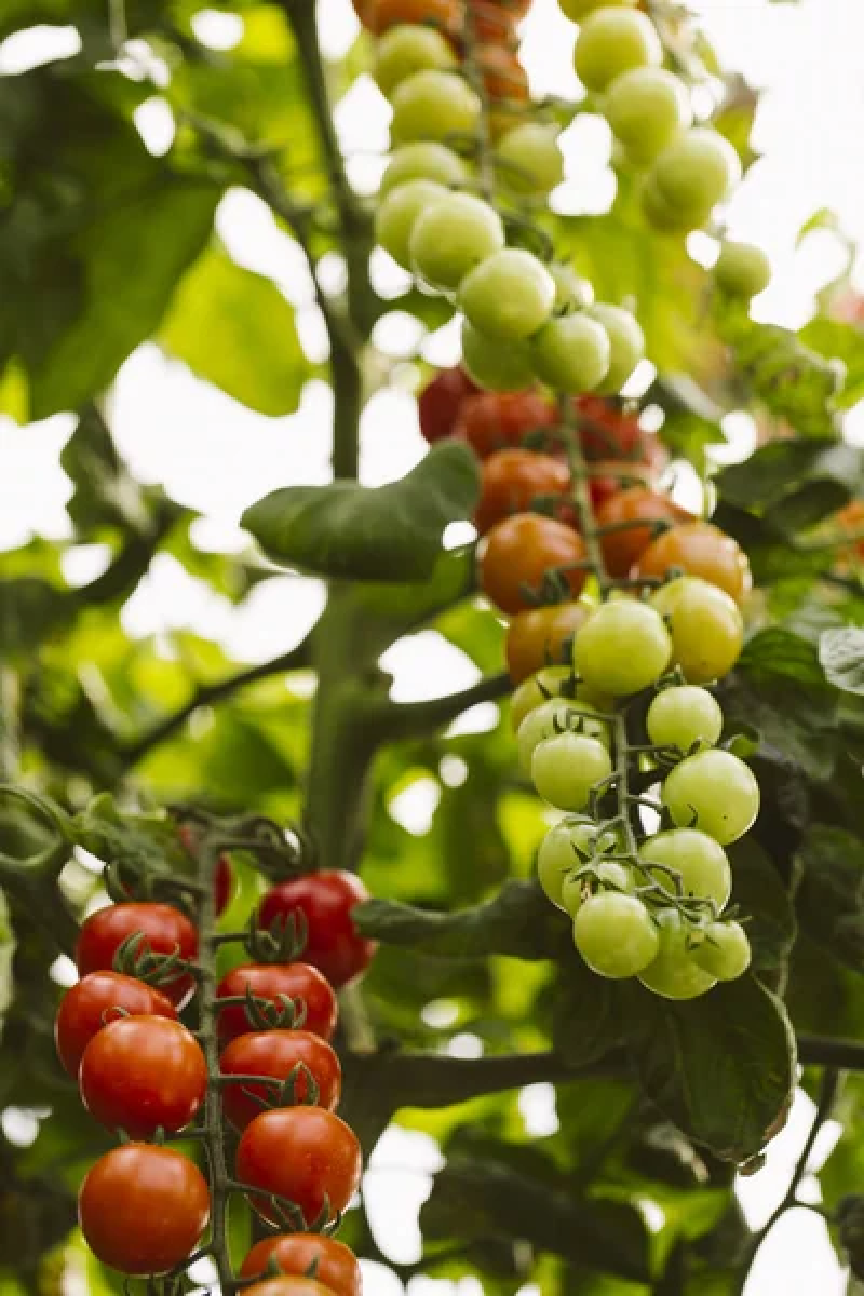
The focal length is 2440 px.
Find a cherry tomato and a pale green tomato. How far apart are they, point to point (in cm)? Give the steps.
Cherry tomato: at (143, 1208), depth ~ 52.1 cm
Pale green tomato: at (713, 795), depth ~ 55.0 cm
Offset across the image ~ 15.2 cm
Depth offset = 55.0 - 52.1 = 2.9 cm
Total distance = sqrt(offset across the image**2 + depth offset**2) = sqrt(15.2**2 + 2.9**2) = 15.5 cm
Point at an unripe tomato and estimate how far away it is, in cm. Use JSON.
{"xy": [528, 558], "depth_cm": 66.7}
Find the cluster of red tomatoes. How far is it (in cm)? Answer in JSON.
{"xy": [243, 1089], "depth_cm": 57.3}
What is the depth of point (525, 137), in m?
0.740
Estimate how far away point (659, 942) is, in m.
0.531
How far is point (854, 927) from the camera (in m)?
0.634
